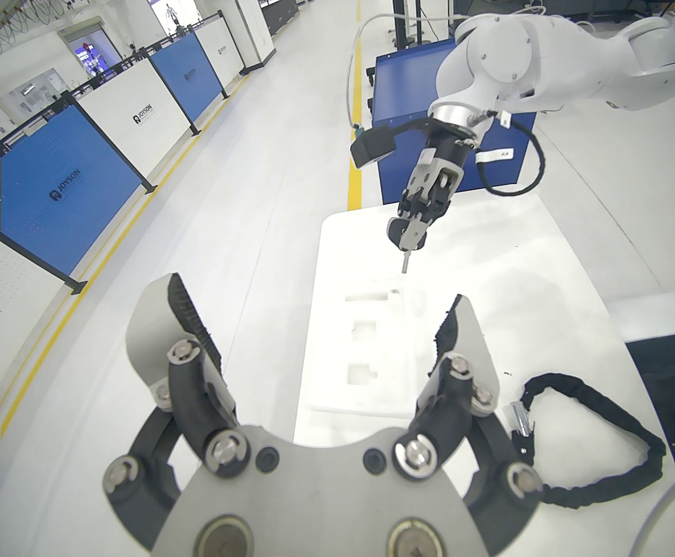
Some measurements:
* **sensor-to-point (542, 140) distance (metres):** 1.6
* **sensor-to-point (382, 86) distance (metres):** 0.8
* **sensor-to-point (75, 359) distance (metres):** 1.7
